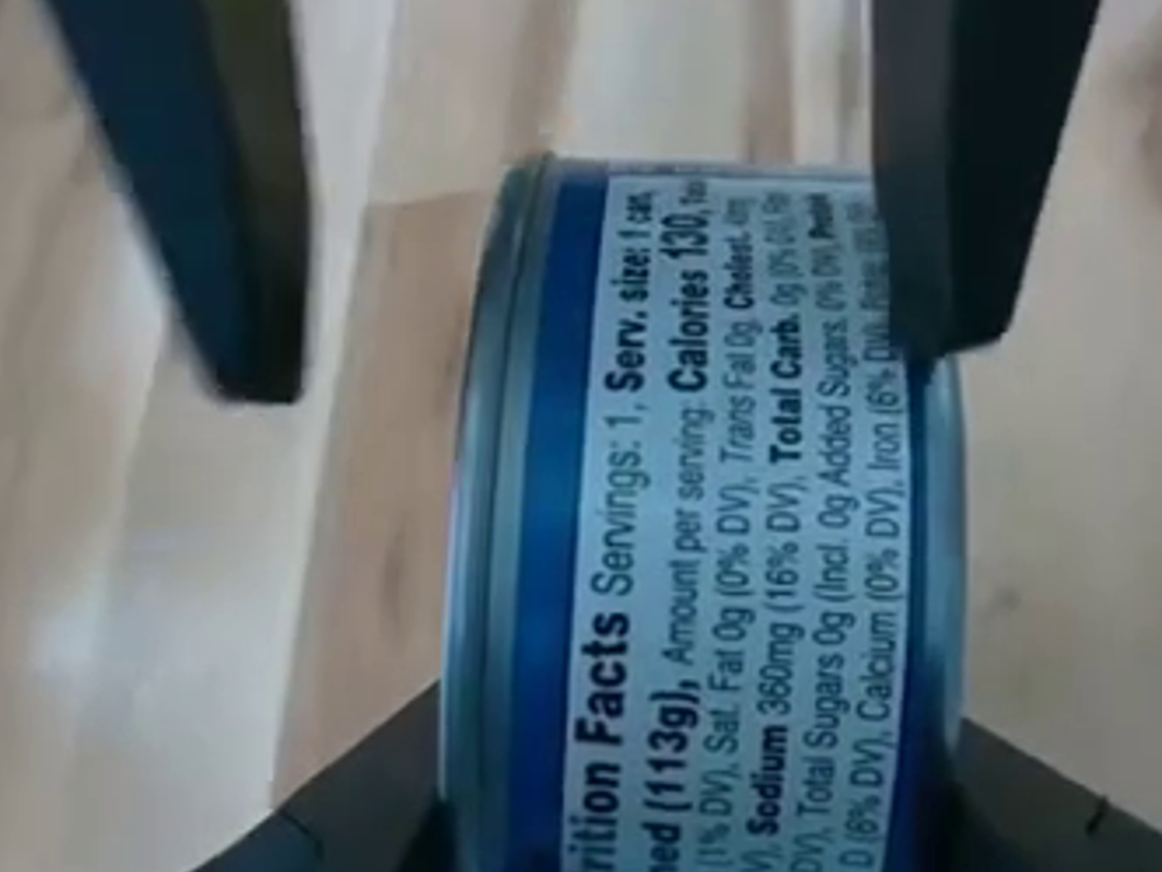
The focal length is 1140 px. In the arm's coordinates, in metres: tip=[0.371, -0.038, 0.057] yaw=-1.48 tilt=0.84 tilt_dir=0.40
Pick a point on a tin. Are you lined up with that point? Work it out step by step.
Tin: at (694, 618)
Spot straight below the gripper: (664, 723)
Gap right in the picture ~ 0.012 m
Gap up in the picture ~ -0.005 m, ignoring height (the point only appears above the landing spot because of the viewpoint)
Picture right, in the arm's axes = (cos(yaw), sin(yaw)) = (cos(-1.48), sin(-1.48)) = (0.091, -0.996)
Picture up, in the arm's axes = (-sin(yaw), cos(yaw)) = (0.996, 0.091)
Move = gap right * picture right + gap up * picture up = 0.012 * (0.091, -0.996) + (-0.005) * (0.996, 0.091) = (-0.004, -0.012) m
Target = tip + move = (0.371, -0.038) + (-0.004, -0.012) = (0.367, -0.050) m
Distance to move = sqrt((-0.004)**2 + (-0.012)**2) = 0.013 m
Lined up (within 0.02 m)? 0.013 < 0.02, so yes
